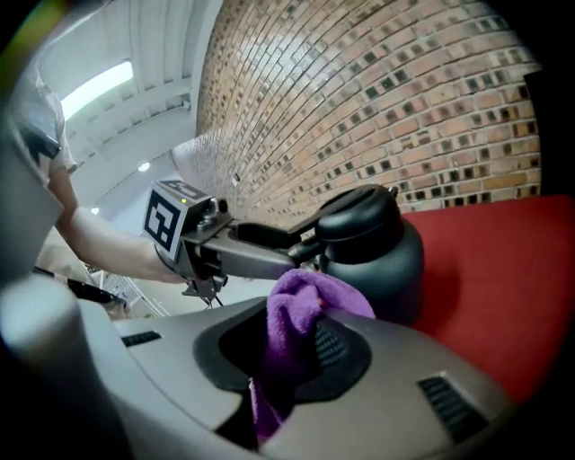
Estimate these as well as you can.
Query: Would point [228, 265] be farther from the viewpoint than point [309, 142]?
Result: No.
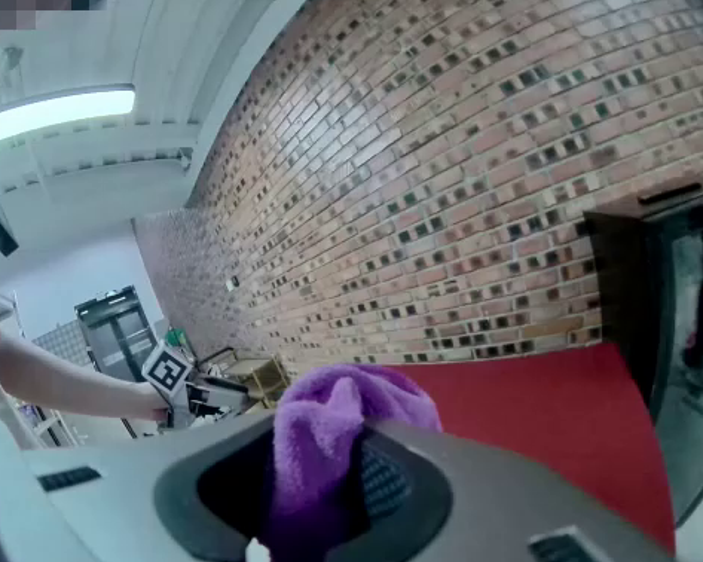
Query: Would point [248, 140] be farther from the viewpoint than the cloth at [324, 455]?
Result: Yes.
